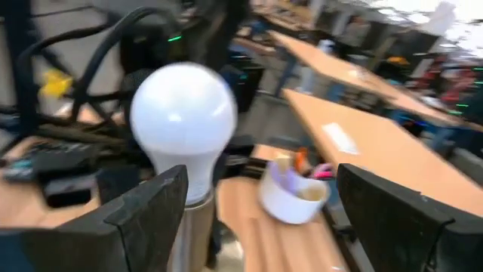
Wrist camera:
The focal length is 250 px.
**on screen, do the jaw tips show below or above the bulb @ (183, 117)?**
The jaw tips appear below the bulb @ (183, 117) in the camera image.

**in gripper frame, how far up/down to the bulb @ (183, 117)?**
Shift 0.021 metres up.

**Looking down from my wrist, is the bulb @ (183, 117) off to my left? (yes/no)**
yes

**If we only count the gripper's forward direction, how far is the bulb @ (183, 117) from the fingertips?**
Roughly 0.024 metres ahead of the tips.

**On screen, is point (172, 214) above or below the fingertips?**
In the photo, point (172, 214) is below the fingertips.

